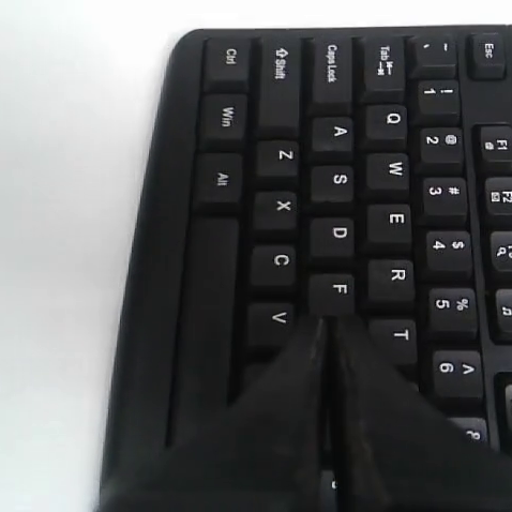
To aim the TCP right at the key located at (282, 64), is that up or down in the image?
up

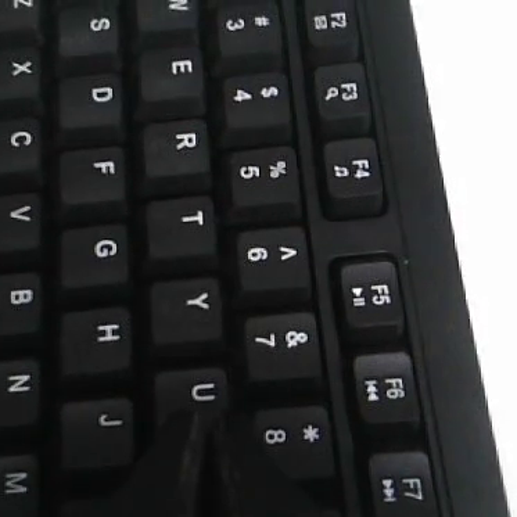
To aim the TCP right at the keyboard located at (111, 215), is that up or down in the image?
up

